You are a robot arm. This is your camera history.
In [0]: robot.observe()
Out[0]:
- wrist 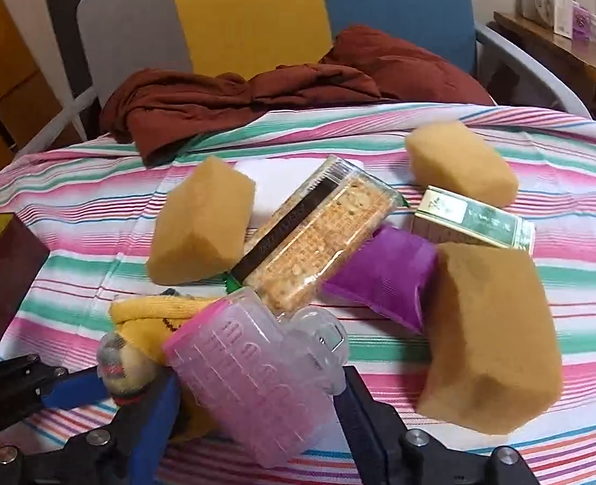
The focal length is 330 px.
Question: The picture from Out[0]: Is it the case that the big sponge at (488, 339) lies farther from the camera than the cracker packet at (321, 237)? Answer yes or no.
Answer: no

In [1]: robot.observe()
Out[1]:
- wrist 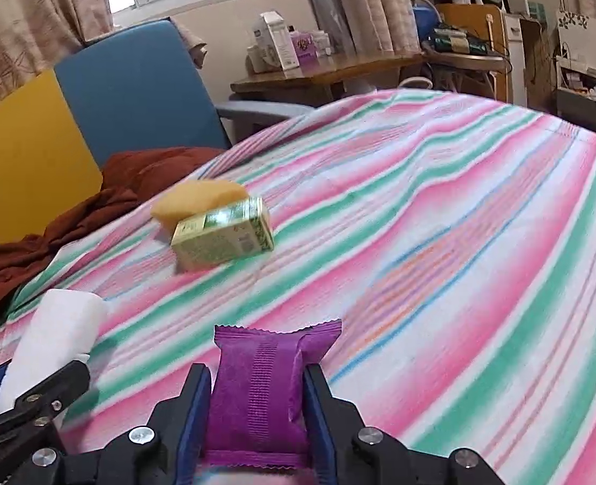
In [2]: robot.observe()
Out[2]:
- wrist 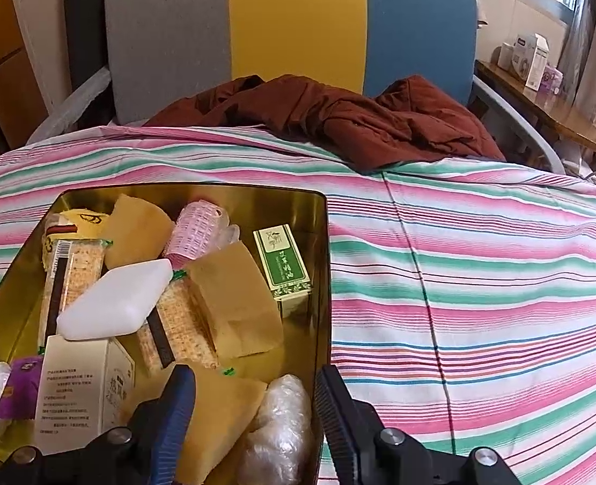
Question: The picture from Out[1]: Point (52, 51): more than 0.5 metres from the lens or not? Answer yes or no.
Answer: yes

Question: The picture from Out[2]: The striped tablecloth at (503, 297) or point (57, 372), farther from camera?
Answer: Looks like the striped tablecloth at (503, 297).

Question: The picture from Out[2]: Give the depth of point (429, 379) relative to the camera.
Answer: It's roughly 0.221 metres from the lens.

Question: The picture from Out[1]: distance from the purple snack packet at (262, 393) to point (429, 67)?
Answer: Best guess: 1.651 metres.

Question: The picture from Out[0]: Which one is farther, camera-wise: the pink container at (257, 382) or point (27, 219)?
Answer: Probably point (27, 219).

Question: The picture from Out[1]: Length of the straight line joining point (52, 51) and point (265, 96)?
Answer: Roughly 0.728 metres.

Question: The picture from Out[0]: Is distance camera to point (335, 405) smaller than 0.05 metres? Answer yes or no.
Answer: no

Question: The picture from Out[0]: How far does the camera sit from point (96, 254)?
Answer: Its depth is about 0.224 metres.

